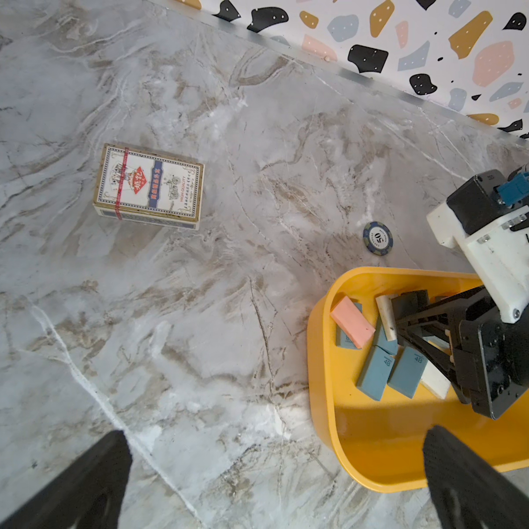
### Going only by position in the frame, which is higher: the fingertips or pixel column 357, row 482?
the fingertips

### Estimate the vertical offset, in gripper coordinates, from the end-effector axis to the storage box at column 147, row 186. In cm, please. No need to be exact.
up: 3 centimeters

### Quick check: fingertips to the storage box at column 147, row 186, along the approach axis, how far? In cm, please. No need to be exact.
21 centimeters

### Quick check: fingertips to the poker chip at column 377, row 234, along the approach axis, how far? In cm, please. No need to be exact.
27 centimeters

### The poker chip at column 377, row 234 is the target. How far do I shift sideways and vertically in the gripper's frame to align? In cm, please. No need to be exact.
right: 12 centimeters / down: 3 centimeters

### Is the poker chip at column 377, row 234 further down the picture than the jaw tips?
no

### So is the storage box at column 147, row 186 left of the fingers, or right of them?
left

